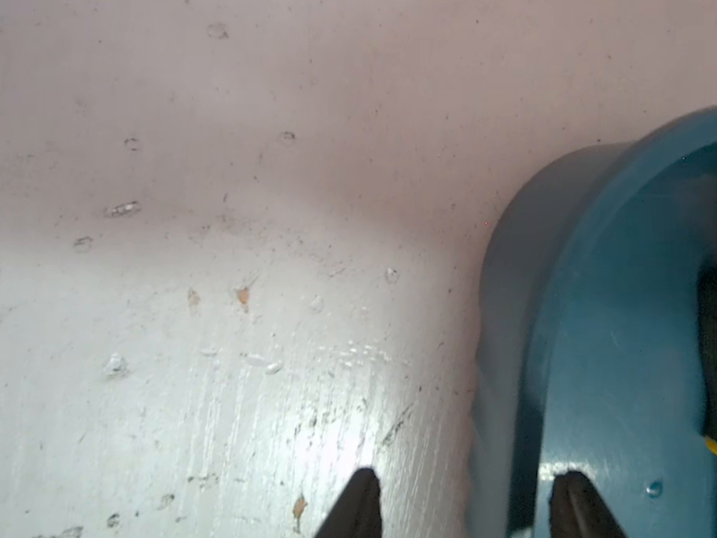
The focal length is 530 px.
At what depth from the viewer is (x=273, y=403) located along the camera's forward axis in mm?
160

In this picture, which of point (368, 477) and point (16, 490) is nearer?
point (368, 477)

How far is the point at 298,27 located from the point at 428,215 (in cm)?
5.9

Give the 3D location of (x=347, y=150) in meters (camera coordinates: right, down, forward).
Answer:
(-0.002, -0.031, 0.145)

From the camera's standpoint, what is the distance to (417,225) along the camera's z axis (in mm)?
152

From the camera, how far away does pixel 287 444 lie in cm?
16.4

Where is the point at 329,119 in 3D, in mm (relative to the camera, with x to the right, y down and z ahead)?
(-7, -38, 143)

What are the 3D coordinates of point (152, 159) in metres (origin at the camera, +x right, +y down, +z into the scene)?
(-0.049, -0.027, 0.142)

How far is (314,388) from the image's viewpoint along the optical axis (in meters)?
0.161

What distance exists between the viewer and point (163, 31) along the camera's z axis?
135 millimetres

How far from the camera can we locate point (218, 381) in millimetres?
158

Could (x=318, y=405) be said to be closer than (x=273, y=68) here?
No

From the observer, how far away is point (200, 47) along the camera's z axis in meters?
0.137

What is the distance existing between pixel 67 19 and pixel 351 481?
11.7 cm

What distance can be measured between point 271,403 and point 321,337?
2.2cm

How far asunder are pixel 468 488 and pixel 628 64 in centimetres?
13.5

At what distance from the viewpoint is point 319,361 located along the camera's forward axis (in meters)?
0.159

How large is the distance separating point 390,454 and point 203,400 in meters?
0.055

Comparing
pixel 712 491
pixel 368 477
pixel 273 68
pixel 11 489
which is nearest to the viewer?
pixel 368 477

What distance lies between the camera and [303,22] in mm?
136

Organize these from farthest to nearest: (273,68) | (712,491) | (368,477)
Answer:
(712,491)
(273,68)
(368,477)

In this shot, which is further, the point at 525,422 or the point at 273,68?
the point at 273,68

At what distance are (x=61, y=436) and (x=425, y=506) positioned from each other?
3.99 inches
